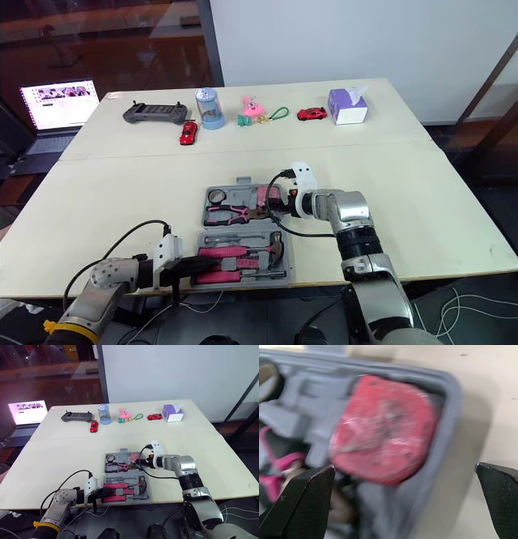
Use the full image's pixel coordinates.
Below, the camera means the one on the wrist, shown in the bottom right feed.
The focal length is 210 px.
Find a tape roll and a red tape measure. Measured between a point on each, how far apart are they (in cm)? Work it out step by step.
Tape roll: pixel (260, 379), depth ~ 17.9 cm
Red tape measure: pixel (381, 429), depth ~ 11.0 cm
Gap in the image plane ~ 11.7 cm
Depth gap = 17.9 - 11.0 = 6.9 cm
Total distance = sqrt(gap in the image plane**2 + depth gap**2) = sqrt(11.7**2 + 6.9**2) = 13.6 cm
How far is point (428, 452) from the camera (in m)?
0.104
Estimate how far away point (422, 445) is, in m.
0.101
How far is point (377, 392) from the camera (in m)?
0.118
